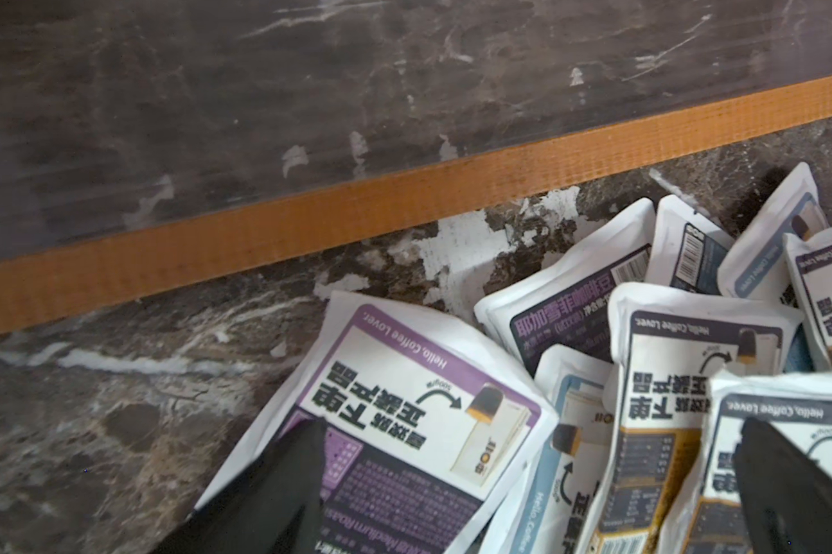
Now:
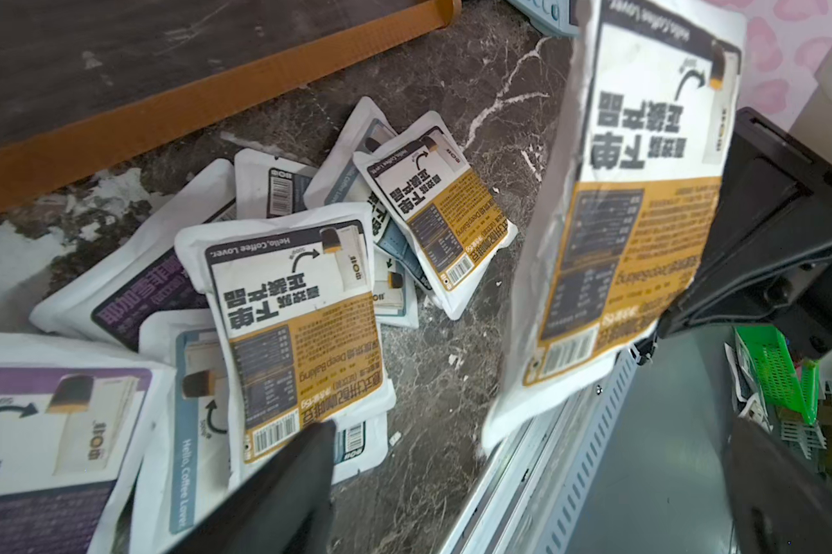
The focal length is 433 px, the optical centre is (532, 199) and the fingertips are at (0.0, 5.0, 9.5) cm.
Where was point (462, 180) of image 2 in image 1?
out of view
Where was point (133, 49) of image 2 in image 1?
[609, 71]
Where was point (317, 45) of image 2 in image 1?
[781, 93]
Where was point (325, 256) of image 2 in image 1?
[736, 365]
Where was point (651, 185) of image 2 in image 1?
out of view
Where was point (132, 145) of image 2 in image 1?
[592, 169]
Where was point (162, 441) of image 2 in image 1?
[523, 483]
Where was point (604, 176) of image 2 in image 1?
out of view
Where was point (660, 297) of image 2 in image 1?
out of view
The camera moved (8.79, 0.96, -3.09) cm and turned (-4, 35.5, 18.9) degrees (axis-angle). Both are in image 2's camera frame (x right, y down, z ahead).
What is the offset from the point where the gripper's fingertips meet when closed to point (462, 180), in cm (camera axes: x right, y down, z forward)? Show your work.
In image 1: out of view, so can't triangulate
Estimated depth ≈ 32.2 cm
Right of the camera = (x - centre x) × depth / focal length = (462 - 532) × 32.2 / 433 = -5.2 cm
Down from the camera = (y - centre y) × depth / focal length = (180 - 199) × 32.2 / 433 = -1.4 cm
Offset = (right, down, depth) - fingertips = (-5.2, -1.4, 32.2) - (0.0, 5.0, 9.5) = (-5.2, -6.4, 22.7) cm
Is that point where the fingertips would close? no
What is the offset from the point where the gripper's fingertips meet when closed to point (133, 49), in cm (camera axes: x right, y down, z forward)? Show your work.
In image 1: (609, 71)
Lens distortion: small
Corrected for the turn = (609, 71) rotated by (4, -35.5, -18.9) degrees = (268, 47)
Parallax in x = 268 - 133 = 135 px
Pixels from centre = 268 - 532 = -264 px
Depth = (focal length × move right - pixels from centre × move ahead) / parallax = (433 × 8.79 - (-264) × (-3.09)) / 135 = (3806.07 - 815.76) / 135 = 2990.31 / 135 = 22.2 cm
Right of the camera ≈ -20.5 cm
Down from the camera ≈ -7.2 cm
Offset = (right, down, depth) - fingertips = (-20.5, -7.2, 22.2) - (0.0, 5.0, 9.5) = (-20.5, -12.2, 12.7) cm
Is that point where the fingertips would close? no
